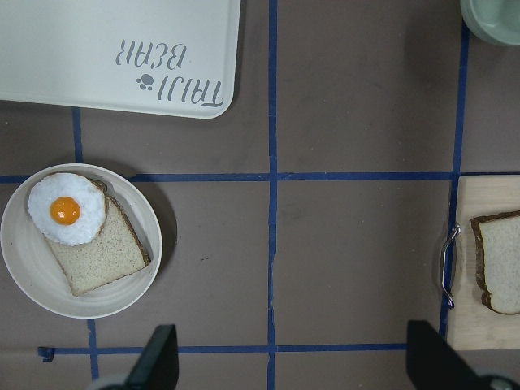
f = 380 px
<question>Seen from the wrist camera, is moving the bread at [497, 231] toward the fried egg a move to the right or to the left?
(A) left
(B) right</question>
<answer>A</answer>
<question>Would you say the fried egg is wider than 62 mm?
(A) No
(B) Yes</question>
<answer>B</answer>
